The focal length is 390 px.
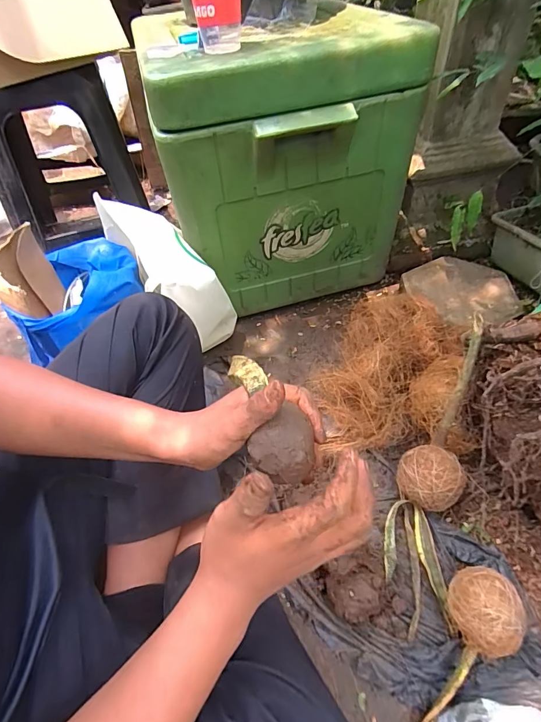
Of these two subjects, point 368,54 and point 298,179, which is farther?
point 298,179

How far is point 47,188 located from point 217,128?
849 mm

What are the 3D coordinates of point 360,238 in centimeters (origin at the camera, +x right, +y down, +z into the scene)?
(18.0, -25.2, 78.1)

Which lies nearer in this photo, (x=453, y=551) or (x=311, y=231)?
(x=453, y=551)

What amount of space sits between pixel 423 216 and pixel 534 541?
67.0cm

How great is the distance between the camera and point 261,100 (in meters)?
0.529

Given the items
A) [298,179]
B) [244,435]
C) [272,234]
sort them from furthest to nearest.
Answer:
[272,234] → [298,179] → [244,435]

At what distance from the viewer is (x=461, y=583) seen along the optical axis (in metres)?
0.500

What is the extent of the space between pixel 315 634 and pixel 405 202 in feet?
2.744

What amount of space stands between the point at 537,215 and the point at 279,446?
2.902ft

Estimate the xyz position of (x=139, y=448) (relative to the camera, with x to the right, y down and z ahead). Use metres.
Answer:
(-0.114, 0.074, 0.344)

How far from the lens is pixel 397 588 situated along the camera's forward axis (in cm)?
55.0

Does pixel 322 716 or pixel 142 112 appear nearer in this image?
pixel 322 716

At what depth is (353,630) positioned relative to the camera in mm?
527

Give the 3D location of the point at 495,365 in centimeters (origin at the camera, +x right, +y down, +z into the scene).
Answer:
(29.7, 0.3, 53.8)

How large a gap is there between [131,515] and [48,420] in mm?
180

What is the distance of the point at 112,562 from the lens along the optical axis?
45.9cm

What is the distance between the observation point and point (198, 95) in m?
0.494

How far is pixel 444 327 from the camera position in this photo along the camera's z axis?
2.163 feet

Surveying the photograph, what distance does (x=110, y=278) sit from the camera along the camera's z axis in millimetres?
652

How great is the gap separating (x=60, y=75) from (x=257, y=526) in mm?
817

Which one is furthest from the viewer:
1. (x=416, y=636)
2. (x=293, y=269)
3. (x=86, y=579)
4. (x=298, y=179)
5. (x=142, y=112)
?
(x=142, y=112)

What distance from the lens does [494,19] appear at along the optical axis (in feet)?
2.174
